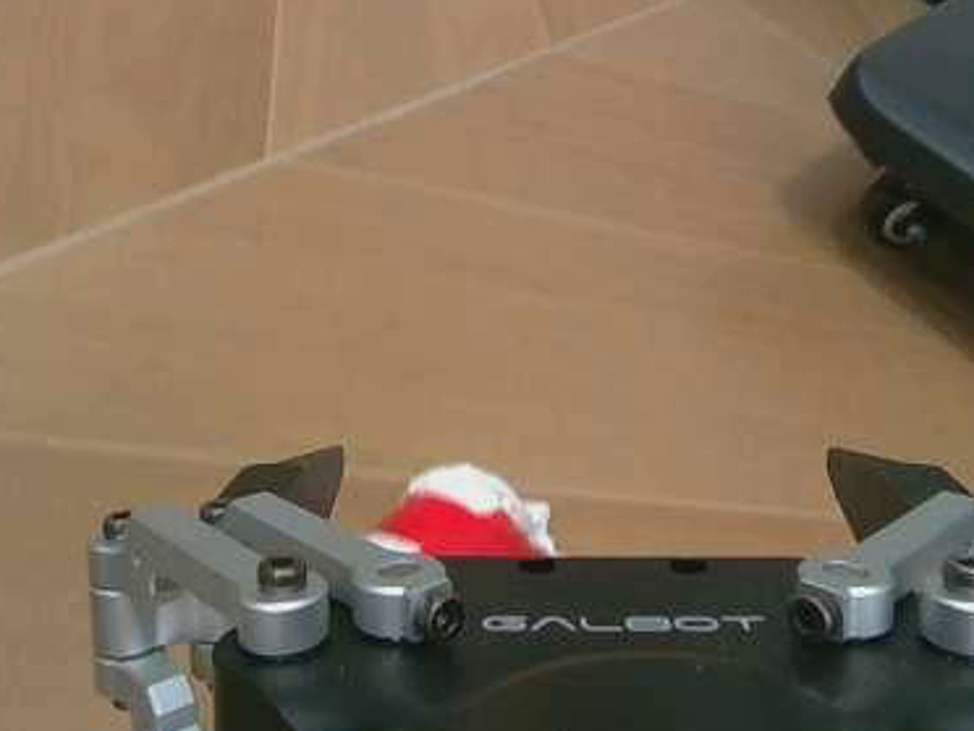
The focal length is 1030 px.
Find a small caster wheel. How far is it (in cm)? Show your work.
Location: (896, 213)
Edges: (870, 191), (922, 243)
Apparent size = sqrt((922 - 870)^2 + (243 - 191)^2) = 74 px
Real size: about 3.7 cm
Distance = focal length * real size / apparent size = 1030 * 3.7 / 74 = 51.5 cm
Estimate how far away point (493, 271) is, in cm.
39.4
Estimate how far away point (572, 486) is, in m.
0.33
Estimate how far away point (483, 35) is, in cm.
52.9
